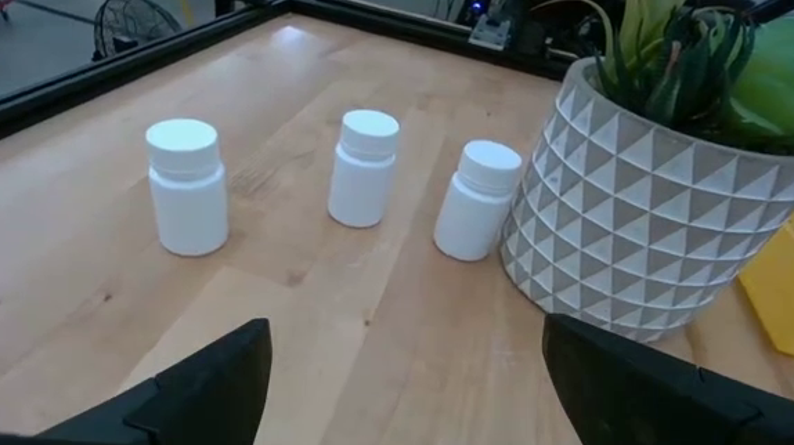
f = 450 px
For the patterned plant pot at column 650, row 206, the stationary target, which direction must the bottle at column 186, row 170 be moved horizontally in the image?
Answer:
right
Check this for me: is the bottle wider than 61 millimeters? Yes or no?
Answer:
no
